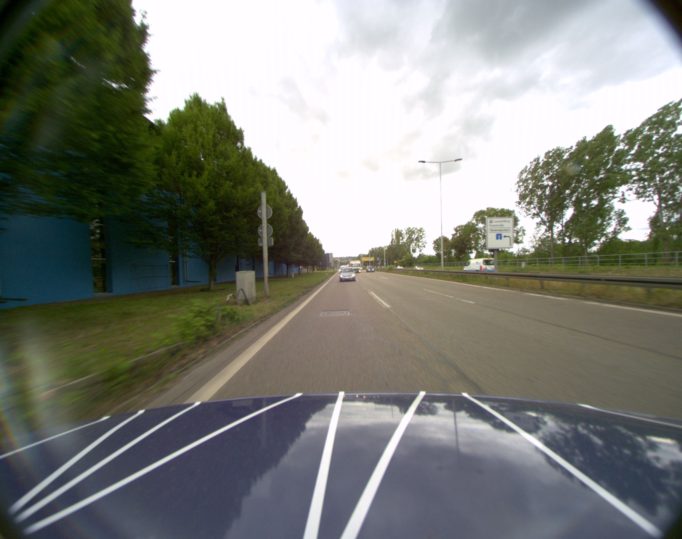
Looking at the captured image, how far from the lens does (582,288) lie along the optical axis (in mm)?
9782

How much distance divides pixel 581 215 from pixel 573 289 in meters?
30.0

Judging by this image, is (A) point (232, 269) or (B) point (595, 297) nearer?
(B) point (595, 297)

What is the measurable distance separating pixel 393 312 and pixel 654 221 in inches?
1305

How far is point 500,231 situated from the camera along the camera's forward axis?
1510cm

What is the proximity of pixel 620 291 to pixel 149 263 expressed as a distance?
87.9 ft

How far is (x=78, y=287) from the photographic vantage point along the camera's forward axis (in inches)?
542

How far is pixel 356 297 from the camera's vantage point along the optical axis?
13.5m

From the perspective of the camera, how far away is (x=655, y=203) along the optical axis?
24.0 metres

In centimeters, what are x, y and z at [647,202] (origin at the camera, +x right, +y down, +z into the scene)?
(3100, -707, 2431)

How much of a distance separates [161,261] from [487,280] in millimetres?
25041

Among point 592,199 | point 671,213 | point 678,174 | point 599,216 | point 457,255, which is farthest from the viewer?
point 457,255

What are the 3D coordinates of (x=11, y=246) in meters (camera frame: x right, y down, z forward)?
(-15.27, -1.17, 11.05)

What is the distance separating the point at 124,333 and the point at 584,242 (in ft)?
145

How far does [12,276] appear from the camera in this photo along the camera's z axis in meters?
11.1

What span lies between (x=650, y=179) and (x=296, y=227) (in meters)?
35.8

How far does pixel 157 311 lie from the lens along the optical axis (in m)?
10.2

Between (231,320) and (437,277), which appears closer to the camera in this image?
(231,320)

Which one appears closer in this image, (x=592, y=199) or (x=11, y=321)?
(x=11, y=321)

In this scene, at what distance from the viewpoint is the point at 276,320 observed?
8.34 meters

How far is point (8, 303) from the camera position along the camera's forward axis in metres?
10.4

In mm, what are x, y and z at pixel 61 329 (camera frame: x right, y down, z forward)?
(-8470, 1715, 7237)

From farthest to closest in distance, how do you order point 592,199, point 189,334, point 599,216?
1. point 599,216
2. point 592,199
3. point 189,334
